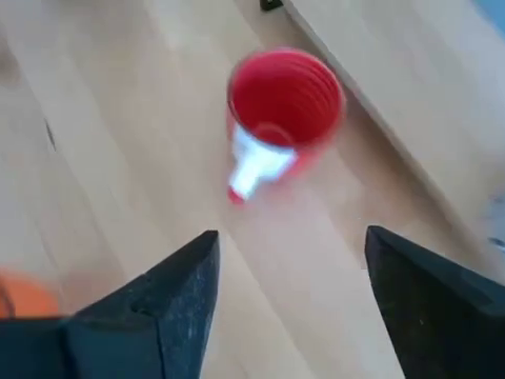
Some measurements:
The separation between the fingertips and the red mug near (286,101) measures 21.2 centimeters.
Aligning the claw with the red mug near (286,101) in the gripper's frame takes 1.3 centimeters to the right and 2.3 centimeters up.
